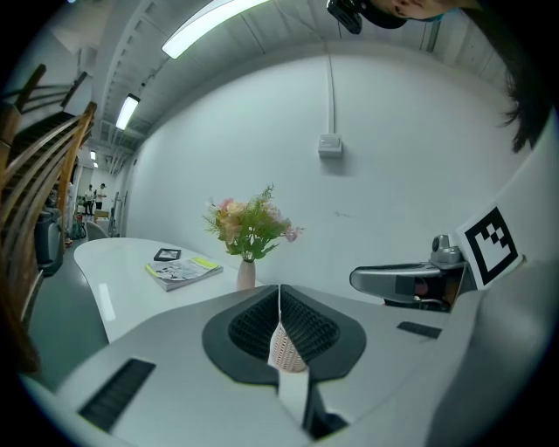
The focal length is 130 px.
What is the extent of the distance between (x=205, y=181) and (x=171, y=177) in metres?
0.602

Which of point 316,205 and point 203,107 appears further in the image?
point 203,107

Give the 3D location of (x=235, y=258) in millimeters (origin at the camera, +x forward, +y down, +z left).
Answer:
(640, 188, 228)

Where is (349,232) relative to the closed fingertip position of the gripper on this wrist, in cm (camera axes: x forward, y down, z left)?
(33.8, -1.5, -24.6)

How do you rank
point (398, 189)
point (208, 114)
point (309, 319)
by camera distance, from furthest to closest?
point (208, 114) → point (398, 189) → point (309, 319)

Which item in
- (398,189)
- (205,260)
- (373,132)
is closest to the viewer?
(398,189)

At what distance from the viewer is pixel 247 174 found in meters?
0.636

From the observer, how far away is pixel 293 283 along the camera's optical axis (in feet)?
1.669

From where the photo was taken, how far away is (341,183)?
0.471 metres

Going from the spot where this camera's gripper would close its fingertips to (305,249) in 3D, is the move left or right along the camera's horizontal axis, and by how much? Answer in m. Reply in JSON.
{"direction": "right", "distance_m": 0.090}

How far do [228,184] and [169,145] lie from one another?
133.0 cm

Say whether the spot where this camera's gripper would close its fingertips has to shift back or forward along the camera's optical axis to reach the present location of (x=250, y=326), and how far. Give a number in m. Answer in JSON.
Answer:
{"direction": "back", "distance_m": 0.040}

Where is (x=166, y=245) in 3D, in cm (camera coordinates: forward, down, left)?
(72.9, 16.2, 77.4)

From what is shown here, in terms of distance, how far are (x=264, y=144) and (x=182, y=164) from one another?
2.737 ft

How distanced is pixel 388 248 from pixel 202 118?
1.599 m

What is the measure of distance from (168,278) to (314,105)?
98.7 centimetres

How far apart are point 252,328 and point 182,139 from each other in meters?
1.599

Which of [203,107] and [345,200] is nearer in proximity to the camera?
[345,200]

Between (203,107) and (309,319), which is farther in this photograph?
(203,107)

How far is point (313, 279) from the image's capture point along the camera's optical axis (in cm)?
48.1

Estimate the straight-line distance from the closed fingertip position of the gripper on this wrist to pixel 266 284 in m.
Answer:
0.498

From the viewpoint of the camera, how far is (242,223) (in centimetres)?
32.2

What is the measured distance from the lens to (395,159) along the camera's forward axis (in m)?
0.395

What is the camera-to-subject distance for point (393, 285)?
10.2 cm

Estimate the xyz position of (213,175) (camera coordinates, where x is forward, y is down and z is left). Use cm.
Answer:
(73.9, -29.1, 41.1)

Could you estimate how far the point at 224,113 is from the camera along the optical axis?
78.8cm

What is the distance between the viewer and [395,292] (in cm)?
9.8
